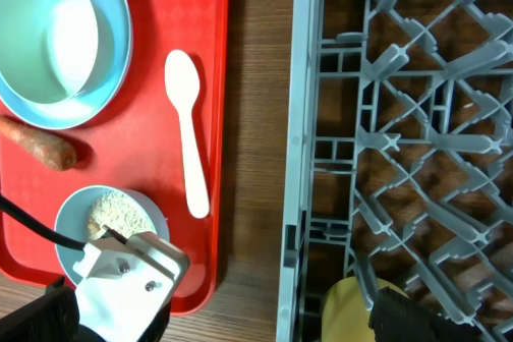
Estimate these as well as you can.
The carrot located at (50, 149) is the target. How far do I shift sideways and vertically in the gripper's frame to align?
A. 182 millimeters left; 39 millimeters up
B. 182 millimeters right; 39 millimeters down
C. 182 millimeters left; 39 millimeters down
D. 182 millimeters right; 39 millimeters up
C
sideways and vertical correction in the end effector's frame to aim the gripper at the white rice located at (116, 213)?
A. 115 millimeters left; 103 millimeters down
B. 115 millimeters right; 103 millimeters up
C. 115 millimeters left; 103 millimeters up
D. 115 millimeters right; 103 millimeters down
A
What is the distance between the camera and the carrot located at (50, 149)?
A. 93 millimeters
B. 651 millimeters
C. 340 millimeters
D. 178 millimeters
C
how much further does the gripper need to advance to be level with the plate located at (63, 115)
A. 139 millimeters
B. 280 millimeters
B
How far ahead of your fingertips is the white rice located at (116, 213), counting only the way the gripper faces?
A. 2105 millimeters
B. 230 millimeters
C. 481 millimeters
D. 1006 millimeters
B
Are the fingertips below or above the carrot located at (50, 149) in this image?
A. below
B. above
A
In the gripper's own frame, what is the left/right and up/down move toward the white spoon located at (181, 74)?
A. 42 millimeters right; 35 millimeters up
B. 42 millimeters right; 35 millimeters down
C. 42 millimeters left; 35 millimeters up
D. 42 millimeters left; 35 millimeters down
C
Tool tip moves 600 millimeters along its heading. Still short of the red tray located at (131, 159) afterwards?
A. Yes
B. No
B
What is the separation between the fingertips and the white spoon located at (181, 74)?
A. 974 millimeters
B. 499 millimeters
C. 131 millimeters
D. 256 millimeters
D
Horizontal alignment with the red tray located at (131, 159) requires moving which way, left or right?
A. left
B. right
A
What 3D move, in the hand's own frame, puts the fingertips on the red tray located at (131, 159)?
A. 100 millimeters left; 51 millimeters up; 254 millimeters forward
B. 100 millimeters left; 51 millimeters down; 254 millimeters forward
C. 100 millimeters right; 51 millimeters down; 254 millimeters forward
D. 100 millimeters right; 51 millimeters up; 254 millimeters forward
B
